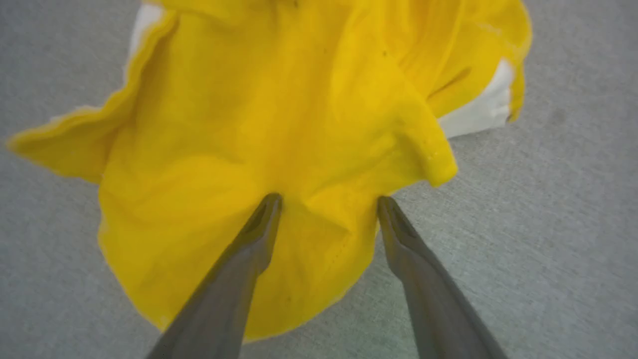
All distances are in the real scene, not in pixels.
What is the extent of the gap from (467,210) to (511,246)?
0.080ft

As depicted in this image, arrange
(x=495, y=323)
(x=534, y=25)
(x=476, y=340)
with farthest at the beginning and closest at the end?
(x=534, y=25) > (x=495, y=323) > (x=476, y=340)

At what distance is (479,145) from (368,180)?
0.055m

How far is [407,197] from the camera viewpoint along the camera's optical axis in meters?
0.108

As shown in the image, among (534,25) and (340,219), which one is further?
(534,25)

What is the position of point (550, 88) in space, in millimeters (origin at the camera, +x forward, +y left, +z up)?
(120, -117, 46)

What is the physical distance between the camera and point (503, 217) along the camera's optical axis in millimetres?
107

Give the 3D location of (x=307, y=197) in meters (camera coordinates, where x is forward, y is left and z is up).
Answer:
(0.105, 0.005, -0.008)

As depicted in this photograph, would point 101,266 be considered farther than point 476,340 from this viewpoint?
Yes

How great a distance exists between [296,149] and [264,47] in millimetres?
51

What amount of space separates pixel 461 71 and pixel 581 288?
111 mm

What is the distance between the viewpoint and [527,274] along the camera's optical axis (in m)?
0.103

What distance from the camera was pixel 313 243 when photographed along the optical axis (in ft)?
0.341

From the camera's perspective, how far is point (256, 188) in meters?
0.110

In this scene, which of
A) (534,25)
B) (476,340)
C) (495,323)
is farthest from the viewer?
(534,25)

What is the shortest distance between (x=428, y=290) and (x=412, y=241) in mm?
17

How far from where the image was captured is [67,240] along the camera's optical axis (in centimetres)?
10.8

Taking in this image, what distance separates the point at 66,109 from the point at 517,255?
0.217 metres

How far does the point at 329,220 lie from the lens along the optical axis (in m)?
0.104

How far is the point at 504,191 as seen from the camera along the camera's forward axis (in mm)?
109

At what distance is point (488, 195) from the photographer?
109mm

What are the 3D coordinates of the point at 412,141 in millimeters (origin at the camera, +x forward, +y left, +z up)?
(105, -40, 15)
